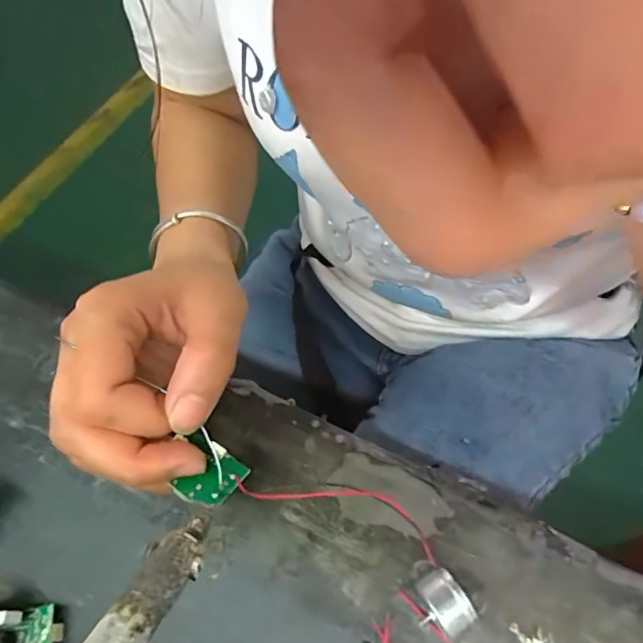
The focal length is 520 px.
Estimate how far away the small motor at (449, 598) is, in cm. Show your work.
Endpoints: (419, 578), (461, 633)
True size ≈ 2.5 cm
Size in the image = √((461 − 419)² + (633 − 578)²) = 69 px
Depth = focal length × true size ÷ size in the image = 520 × 2.5 ÷ 69 = 18.8 cm
